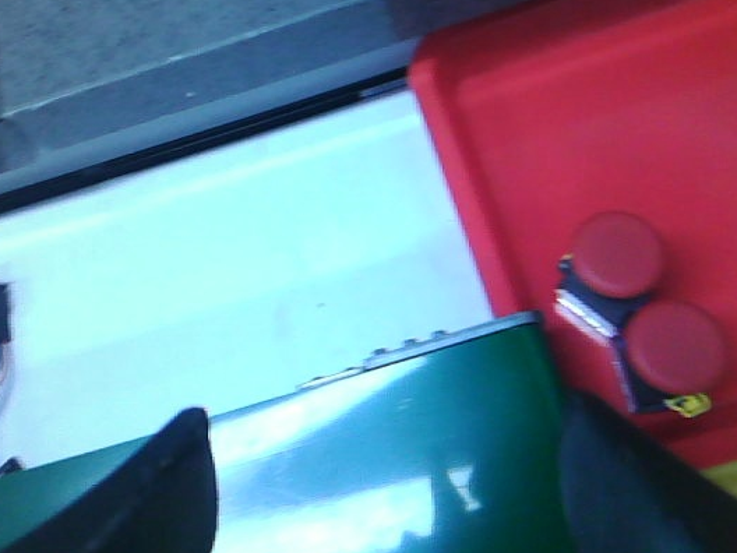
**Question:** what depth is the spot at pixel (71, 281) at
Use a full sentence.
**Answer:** The camera is separated from the spot at pixel (71, 281) by 42.1 centimetres.

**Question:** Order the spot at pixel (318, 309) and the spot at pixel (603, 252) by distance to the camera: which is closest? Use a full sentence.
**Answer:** Looking at the spot at pixel (318, 309) and the spot at pixel (603, 252), the camera sits closer to the spot at pixel (603, 252).

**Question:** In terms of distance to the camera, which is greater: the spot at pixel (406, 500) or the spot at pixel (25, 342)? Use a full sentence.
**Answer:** Of the spot at pixel (406, 500) and the spot at pixel (25, 342), the one sitting further away is the spot at pixel (25, 342).

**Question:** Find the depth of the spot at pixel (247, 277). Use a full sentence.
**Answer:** The range from the camera to the spot at pixel (247, 277) is 40.0 centimetres.

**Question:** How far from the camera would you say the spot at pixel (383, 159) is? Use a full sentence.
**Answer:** The camera sees the spot at pixel (383, 159) at a depth of 40.4 centimetres.

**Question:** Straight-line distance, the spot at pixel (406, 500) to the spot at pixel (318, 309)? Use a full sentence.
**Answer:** The 3D distance between the spot at pixel (406, 500) and the spot at pixel (318, 309) comes to 13.5 centimetres.

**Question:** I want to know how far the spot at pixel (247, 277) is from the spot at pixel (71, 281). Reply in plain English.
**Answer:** Straight-line distance, the spot at pixel (247, 277) to the spot at pixel (71, 281): 11.1 centimetres.

